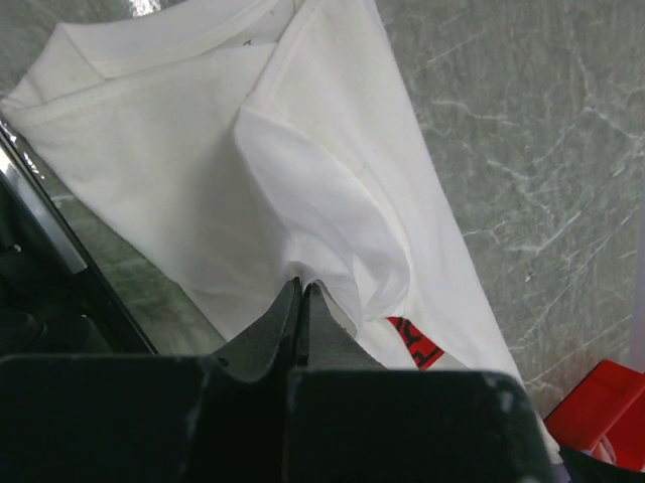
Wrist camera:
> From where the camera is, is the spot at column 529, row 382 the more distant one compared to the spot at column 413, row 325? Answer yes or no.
yes
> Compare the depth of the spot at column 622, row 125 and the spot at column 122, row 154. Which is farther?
Probably the spot at column 622, row 125.
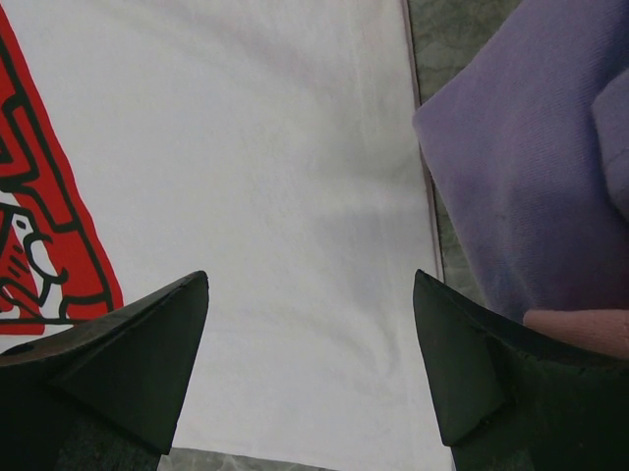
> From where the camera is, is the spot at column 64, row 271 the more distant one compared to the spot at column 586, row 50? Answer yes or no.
yes
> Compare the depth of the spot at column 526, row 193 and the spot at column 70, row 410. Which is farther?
Probably the spot at column 526, row 193.
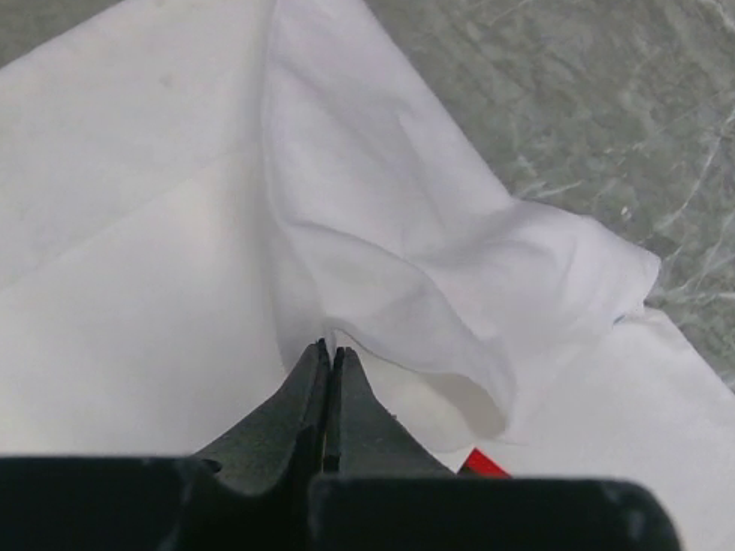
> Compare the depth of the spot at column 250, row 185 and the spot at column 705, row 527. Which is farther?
Probably the spot at column 705, row 527.
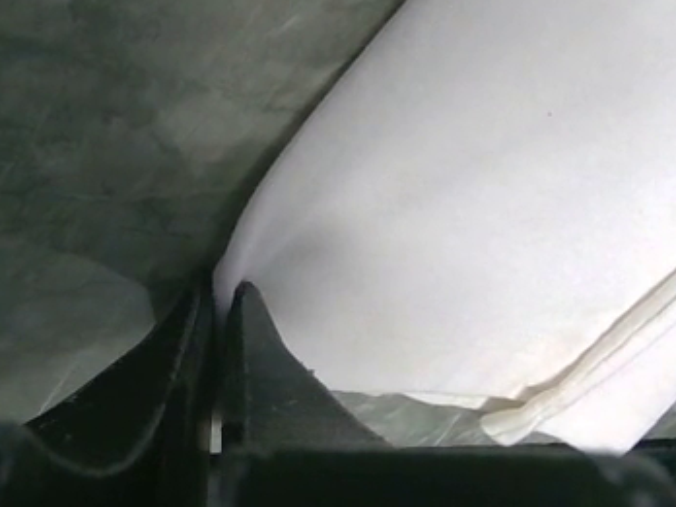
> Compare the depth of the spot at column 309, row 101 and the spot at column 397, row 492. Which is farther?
Probably the spot at column 309, row 101.
